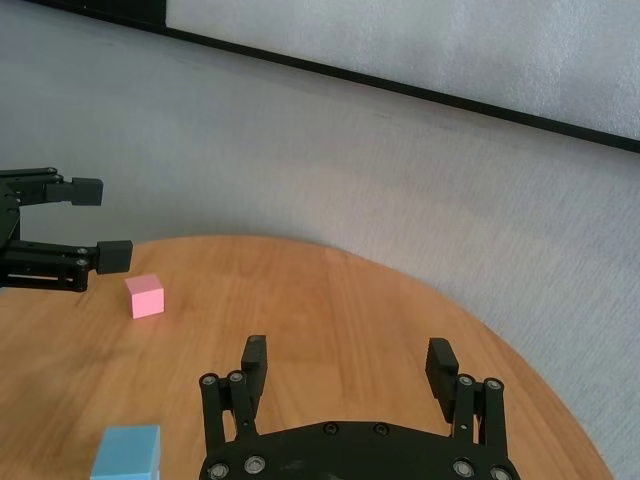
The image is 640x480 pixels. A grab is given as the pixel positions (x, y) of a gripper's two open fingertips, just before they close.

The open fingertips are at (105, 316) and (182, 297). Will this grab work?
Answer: Yes

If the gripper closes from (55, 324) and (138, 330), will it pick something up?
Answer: No

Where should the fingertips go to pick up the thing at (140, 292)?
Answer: [[116, 308], [169, 296]]

